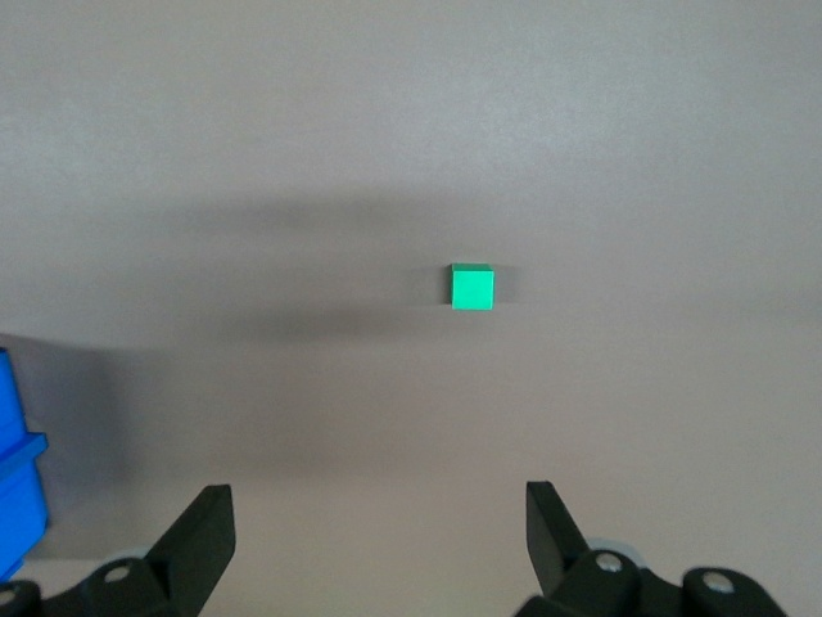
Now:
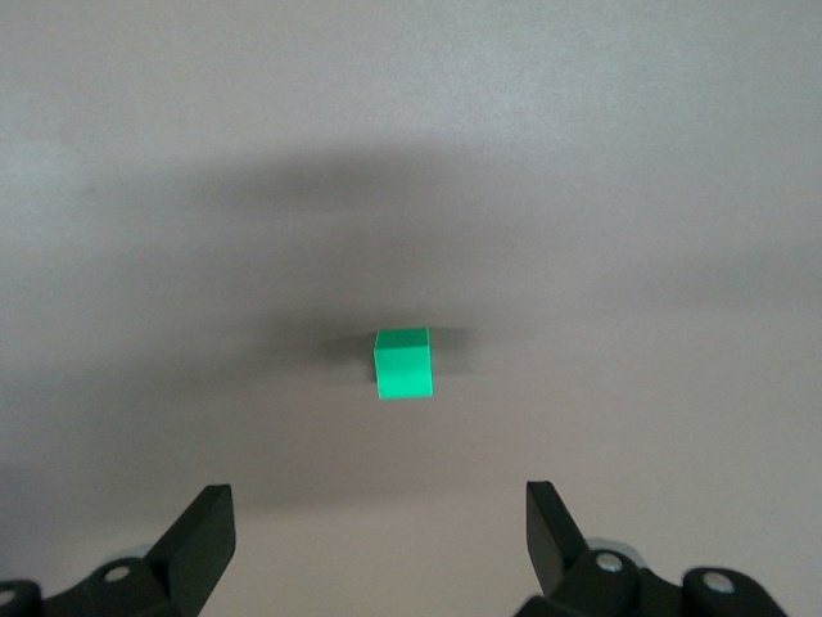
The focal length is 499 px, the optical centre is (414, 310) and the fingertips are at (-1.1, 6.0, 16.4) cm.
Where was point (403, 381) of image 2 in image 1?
[472, 295]
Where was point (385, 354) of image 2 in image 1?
[461, 274]
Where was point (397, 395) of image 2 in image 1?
[466, 306]
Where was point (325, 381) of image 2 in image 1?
[407, 299]
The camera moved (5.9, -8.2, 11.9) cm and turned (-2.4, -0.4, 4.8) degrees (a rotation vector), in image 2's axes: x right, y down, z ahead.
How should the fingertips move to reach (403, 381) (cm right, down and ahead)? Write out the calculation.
Match in image 1: (472, 295)
Lens distortion: small
Corrected for the turn = (472, 295) rotated by (2.4, 0.4, -4.8) degrees = (473, 269)
Shift in y = 269 - 381 = -112 px
Pixels from centre = 269 - 310 = -41 px
Depth = (focal length * move down - pixels from centre * move ahead) / shift = (499 * (-8.2) - (-41) * 11.9) / (-112) = (-4091.8 - (-487.9)) / (-112) = -3603.9 / (-112) = 32.2 cm
Right of the camera = (x - centre x) * depth / focal length = (403 - 414) * 32.2 / 499 = -0.7 cm
Down from the camera = (y - centre y) * depth / focal length = (381 - 310) * 32.2 / 499 = 4.6 cm
From the fingertips = (right, down, depth) - fingertips = (-0.7, 4.6, 32.2) - (-1.1, 6.0, 16.4) = (0.4, -1.4, 15.8) cm
Is that point where the fingertips would close? no
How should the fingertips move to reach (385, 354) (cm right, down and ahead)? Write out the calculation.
Match in image 1: (461, 274)
Lens distortion: small
Corrected for the turn = (461, 274) rotated by (2.4, 0.4, -4.8) degrees = (461, 249)
Shift in y = 249 - 354 = -105 px
Pixels from centre = 249 - 310 = -61 px
Depth = (focal length * move down - pixels from centre * move ahead) / shift = (499 * (-8.2) - (-61) * 11.9) / (-105) = (-4091.8 - (-725.9)) / (-105) = -3365.9 / (-105) = 32.1 cm
Right of the camera = (x - centre x) * depth / focal length = (385 - 414) * 32.1 / 499 = -1.9 cm
Down from the camera = (y - centre y) * depth / focal length = (354 - 310) * 32.1 / 499 = 2.8 cm
From the fingertips = (right, down, depth) - fingertips = (-1.9, 2.8, 32.1) - (-1.1, 6.0, 16.4) = (-0.8, -3.2, 15.7) cm
Is that point where the fingertips would close? no
